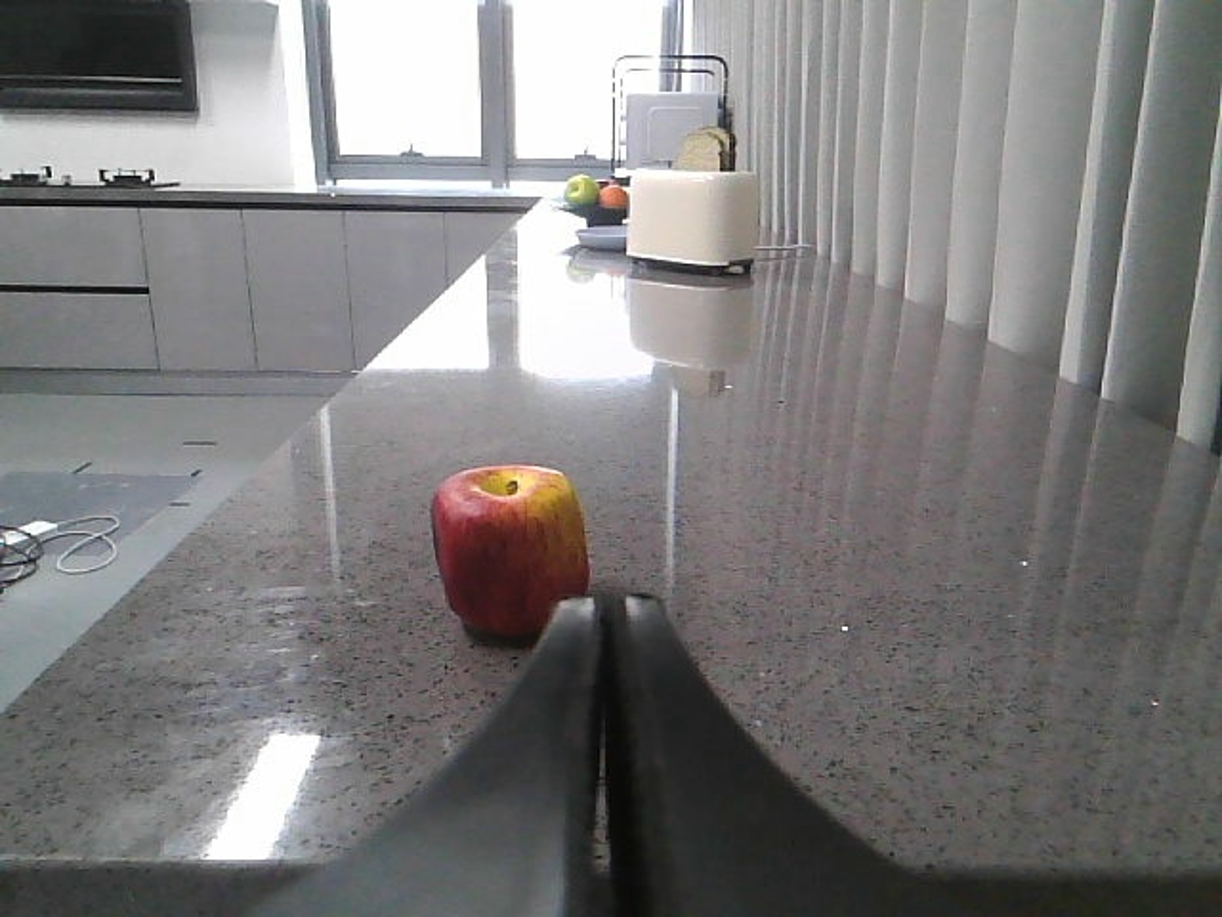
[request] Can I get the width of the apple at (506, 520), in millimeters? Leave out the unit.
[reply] 63
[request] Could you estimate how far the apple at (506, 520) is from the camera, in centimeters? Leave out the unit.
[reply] 38.9
